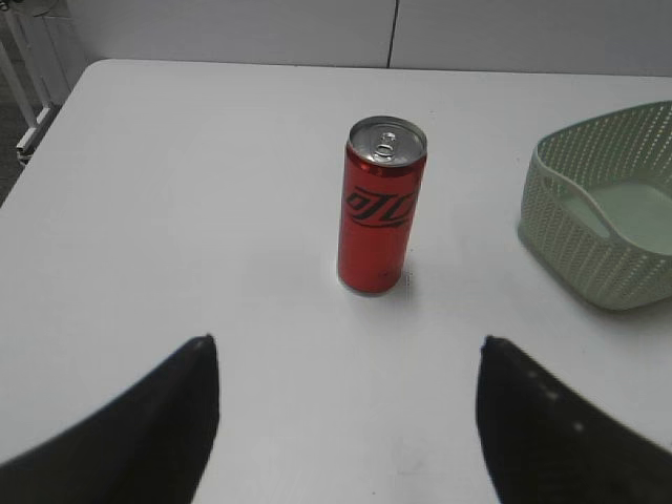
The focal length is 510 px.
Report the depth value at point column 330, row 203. approx. 51.7 cm
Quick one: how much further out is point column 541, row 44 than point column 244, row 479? approx. 35.2 cm
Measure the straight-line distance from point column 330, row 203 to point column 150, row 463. approx. 44.1 cm
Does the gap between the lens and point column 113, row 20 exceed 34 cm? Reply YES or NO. YES
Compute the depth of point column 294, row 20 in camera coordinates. approx. 66.3 cm
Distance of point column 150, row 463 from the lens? approx. 8.2 cm
